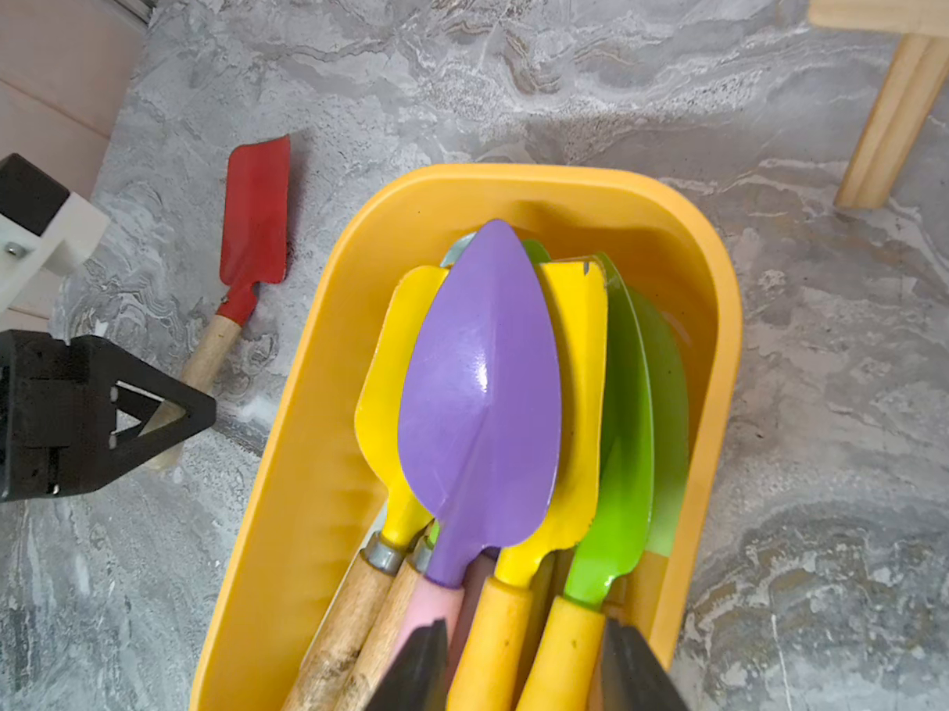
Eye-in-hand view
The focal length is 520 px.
Question: Is the red shovel left or right of the robot hand?
Answer: With respect to the fingers, the red shovel is located on the left.

Question: Do I correct left or right to get aligned with the purple blade?
Answer: Measured against the claw, the purple blade lies left.

Question: What's the remaining forward stroke to the purple blade?
Answer: Depth-wise, along the approach, the purple blade lies in front of the fingers by 8.5 centimetres.

Question: Is the yellow-orange plastic storage box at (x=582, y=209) to the gripper's left or to its right?
Answer: Measured against the claw, the yellow-orange plastic storage box lies right.

Question: How far off is the yellow-orange plastic storage box from whoever took this picture?
Answer: The yellow-orange plastic storage box has a depth from the camera of 18.2 centimetres.

Question: Report the depth value at the red shovel.
Answer: In camera coordinates, the red shovel has a depth of 34.3 centimetres.

